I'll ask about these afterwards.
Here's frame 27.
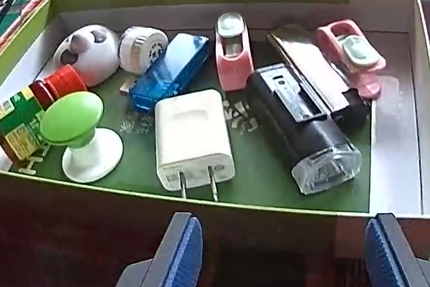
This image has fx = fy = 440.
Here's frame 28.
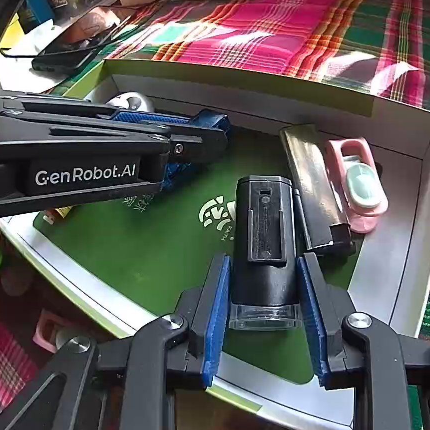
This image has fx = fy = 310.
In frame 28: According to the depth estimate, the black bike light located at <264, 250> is 4.5 inches from the camera.
